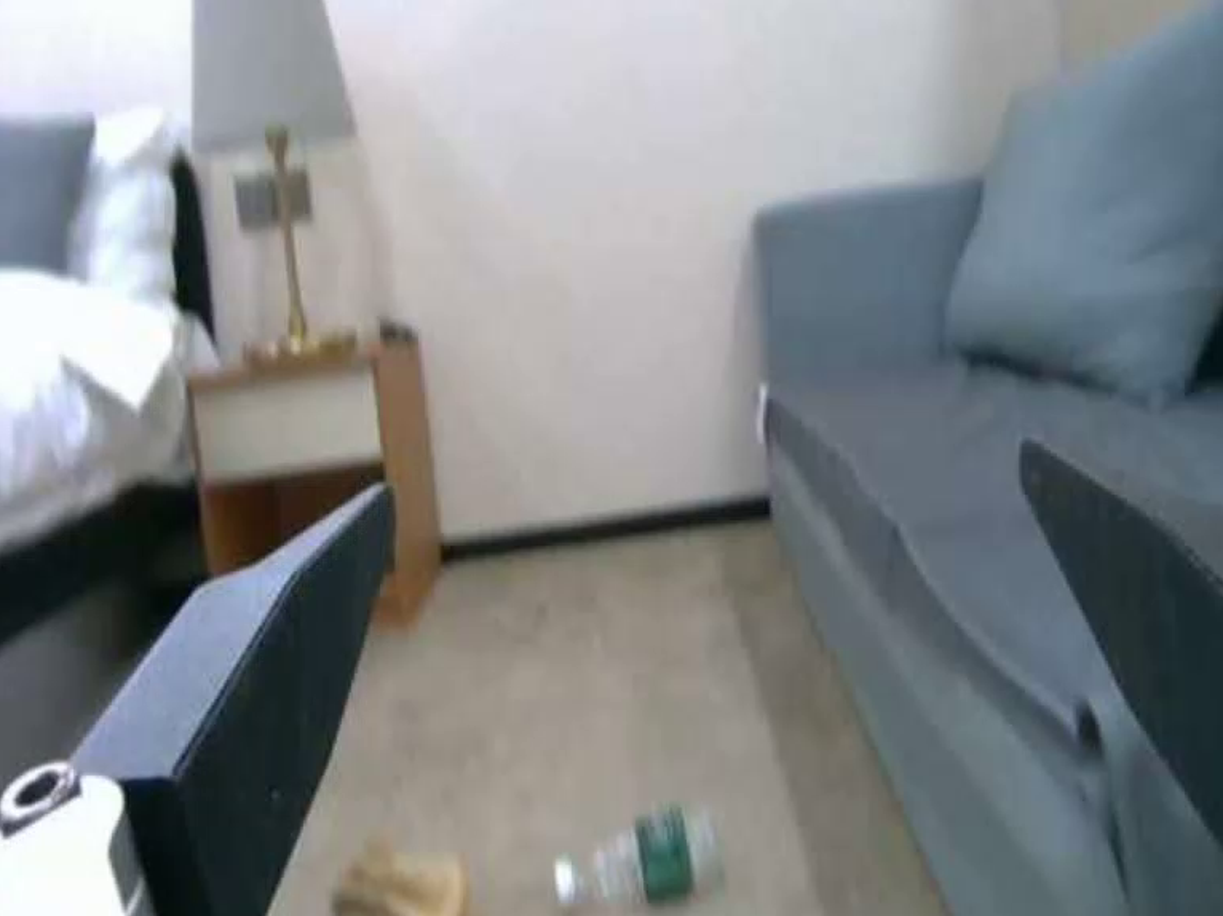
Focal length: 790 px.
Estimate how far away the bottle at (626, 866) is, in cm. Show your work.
Physical size: about 18.4 cm
Endpoints: (556, 888), (716, 840)
Size in the image = sqrt((716 - 556)^2 + (888 - 840)^2) = 167 px
Distance = focal length * physical size / size in the image = 790 * 18.4 / 167 = 87.0 cm
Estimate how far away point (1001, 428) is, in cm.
105.2
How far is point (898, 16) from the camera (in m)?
1.85
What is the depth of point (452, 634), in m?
1.59
